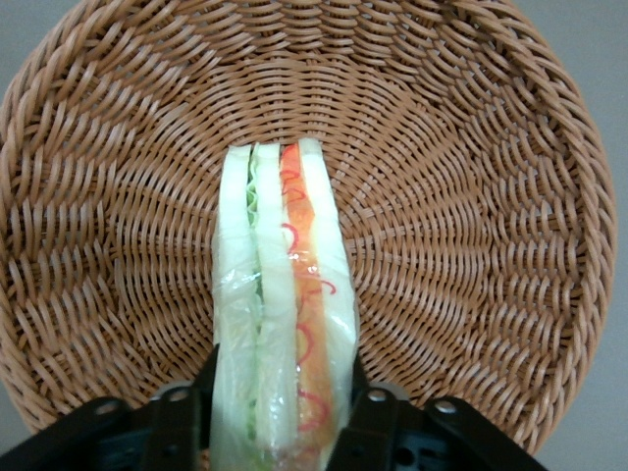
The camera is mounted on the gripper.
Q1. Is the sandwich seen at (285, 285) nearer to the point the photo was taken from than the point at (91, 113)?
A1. Yep

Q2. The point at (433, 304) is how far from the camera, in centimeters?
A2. Estimated at 21.9 cm.

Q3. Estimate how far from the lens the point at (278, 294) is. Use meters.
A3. The point at (278, 294) sits about 0.149 m away.

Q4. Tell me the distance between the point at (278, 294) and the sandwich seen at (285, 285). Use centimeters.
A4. Close to 0.5 cm.

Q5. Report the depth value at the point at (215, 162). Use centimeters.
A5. It's 20.9 cm away.

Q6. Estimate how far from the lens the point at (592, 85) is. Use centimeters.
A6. The camera is 23.3 cm from the point at (592, 85).

